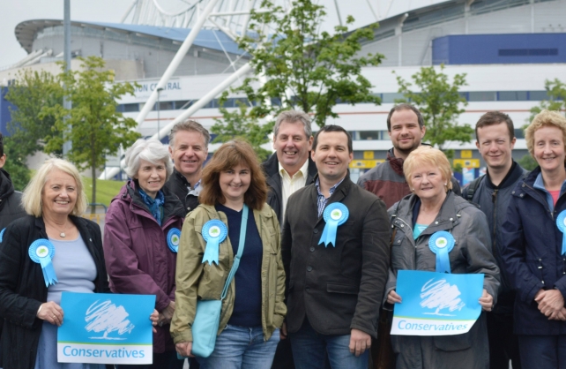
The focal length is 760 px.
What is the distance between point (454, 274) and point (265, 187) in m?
1.20

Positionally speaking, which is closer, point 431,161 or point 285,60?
point 431,161

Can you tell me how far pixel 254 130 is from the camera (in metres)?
22.5

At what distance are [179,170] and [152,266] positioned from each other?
0.91 metres

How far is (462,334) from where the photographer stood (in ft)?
14.3

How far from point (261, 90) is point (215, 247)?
15.8m

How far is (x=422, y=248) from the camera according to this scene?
4.45 metres

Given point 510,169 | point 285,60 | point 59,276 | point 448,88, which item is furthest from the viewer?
point 448,88

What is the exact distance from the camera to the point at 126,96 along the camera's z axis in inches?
3054

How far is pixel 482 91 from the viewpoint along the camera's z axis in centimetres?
6718

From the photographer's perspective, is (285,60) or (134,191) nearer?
(134,191)

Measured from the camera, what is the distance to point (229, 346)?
429cm

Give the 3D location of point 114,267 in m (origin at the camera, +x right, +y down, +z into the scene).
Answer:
(-1.00, 0.49, 4.53)

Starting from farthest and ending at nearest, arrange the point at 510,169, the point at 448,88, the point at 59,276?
the point at 448,88
the point at 510,169
the point at 59,276

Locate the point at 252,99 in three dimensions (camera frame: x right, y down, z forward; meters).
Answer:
(-0.77, -2.16, 19.45)

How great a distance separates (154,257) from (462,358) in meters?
1.92

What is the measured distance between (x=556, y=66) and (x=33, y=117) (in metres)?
46.1

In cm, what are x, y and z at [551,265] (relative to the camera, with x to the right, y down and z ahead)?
(156, 47, 441)

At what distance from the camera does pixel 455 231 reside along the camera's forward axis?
173 inches

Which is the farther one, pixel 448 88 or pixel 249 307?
pixel 448 88

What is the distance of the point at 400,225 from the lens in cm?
455

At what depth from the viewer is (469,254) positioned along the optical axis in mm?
4357

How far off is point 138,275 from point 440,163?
1892mm
